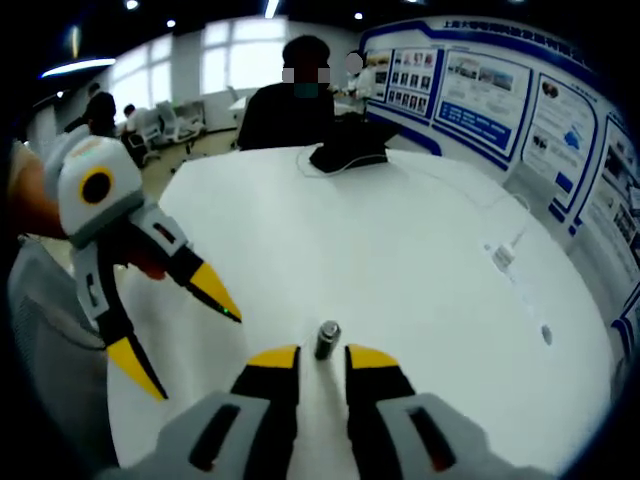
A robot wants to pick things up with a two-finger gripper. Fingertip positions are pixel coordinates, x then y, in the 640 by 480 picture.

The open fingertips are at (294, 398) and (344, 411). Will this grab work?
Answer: No

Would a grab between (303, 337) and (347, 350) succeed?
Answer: Yes

